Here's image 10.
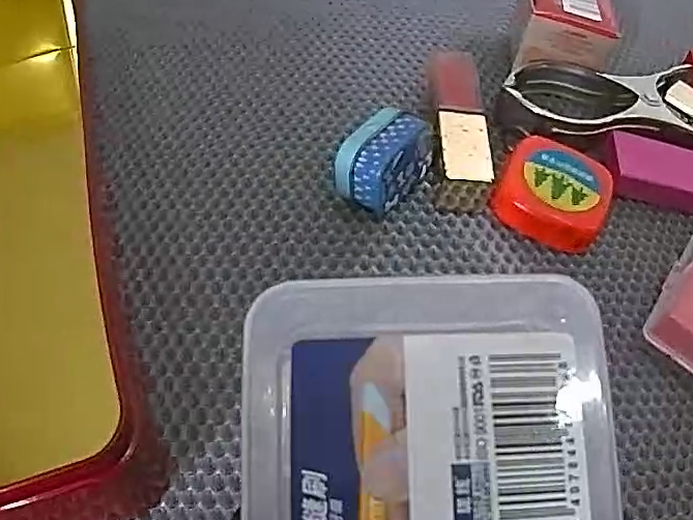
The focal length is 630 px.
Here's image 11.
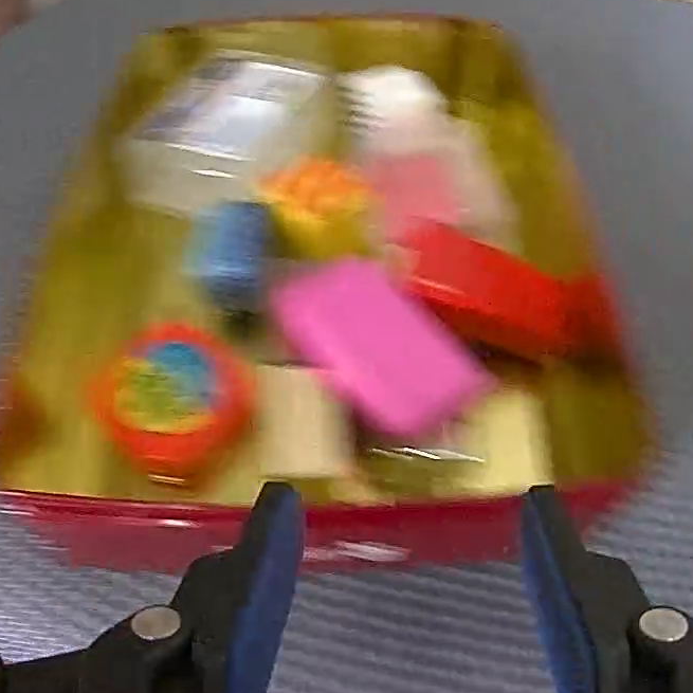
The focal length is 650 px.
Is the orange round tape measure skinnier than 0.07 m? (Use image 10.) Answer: yes
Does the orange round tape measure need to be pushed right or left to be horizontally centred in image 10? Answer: left
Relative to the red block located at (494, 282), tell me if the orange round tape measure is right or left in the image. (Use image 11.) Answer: left
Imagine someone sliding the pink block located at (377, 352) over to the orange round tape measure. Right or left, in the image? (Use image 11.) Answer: left
